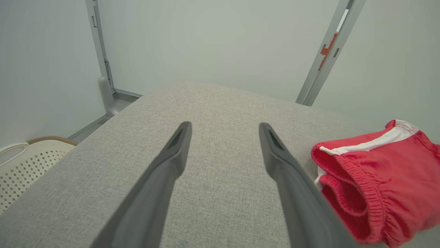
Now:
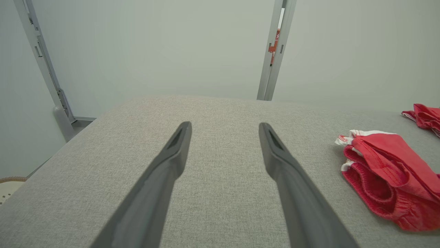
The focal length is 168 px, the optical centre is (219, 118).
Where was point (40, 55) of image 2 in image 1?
[95, 25]
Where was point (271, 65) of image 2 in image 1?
[319, 69]
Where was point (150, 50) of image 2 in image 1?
[196, 34]
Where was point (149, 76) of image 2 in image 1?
[190, 61]
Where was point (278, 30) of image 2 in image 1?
[336, 33]
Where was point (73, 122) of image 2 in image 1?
[113, 93]
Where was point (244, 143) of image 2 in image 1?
[292, 151]
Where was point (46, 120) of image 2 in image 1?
[92, 88]
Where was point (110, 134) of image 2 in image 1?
[156, 115]
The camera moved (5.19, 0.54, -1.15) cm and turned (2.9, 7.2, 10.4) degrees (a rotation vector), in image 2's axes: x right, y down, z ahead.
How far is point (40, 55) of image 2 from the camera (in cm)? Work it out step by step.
In image 1: (95, 25)
Lens distortion: too large to triangulate
Depth ≈ 53.7 cm
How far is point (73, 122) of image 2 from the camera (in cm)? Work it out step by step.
In image 1: (113, 93)
Lens distortion: too large to triangulate
Depth ≈ 88.1 cm
